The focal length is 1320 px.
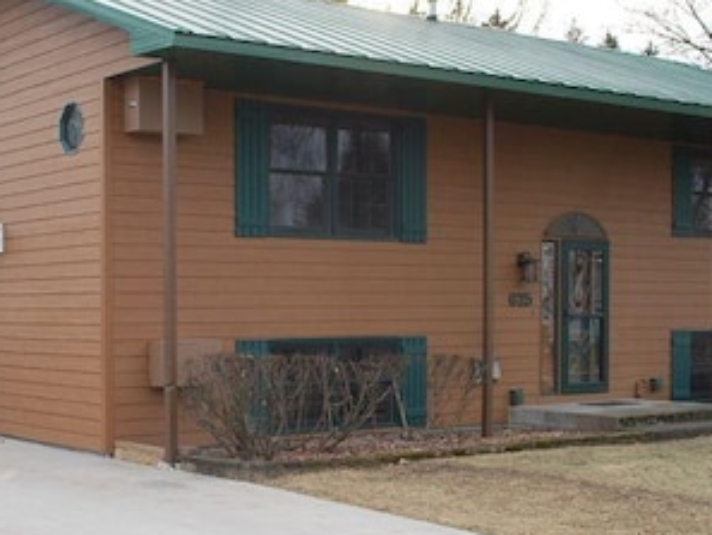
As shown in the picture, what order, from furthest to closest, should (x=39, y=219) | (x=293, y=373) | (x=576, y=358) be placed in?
(x=576, y=358) → (x=39, y=219) → (x=293, y=373)

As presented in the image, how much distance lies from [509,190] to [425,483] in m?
5.63

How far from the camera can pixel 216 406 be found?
10782 millimetres

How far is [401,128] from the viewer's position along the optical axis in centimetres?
1404

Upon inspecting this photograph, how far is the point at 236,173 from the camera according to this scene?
1273 cm

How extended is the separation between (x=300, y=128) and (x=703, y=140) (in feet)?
20.6

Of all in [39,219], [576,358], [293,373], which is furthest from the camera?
[576,358]

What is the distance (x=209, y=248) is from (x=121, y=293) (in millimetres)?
1057

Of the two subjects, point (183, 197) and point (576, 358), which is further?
point (576, 358)

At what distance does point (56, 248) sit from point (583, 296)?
6443 mm

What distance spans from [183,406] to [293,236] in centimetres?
214

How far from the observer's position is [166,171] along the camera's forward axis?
11050mm

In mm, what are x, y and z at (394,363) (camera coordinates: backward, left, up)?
(-11734, -339, -851)

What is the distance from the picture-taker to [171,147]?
1092cm

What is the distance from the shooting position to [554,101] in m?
14.2

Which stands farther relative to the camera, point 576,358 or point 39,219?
point 576,358

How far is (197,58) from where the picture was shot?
11564 mm

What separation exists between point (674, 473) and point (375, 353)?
3.65 meters

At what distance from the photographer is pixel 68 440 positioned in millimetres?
12374

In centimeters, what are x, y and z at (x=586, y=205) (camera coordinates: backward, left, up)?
(-1585, -271, 73)

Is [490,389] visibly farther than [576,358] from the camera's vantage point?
No

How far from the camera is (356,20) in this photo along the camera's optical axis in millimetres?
14927

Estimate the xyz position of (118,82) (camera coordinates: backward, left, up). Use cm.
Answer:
(-1201, 215, 167)
